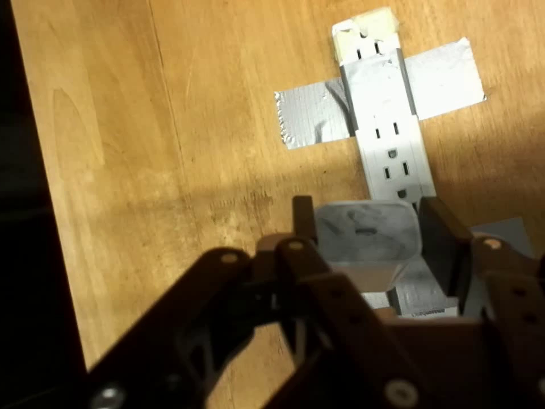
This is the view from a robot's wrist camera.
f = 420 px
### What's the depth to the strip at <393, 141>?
~28.4 cm

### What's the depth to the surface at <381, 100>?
~28.4 cm

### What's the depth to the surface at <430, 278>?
~27.5 cm

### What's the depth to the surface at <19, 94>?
~43.4 cm

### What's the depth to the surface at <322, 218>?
~16.2 cm

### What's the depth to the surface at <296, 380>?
~8.1 cm

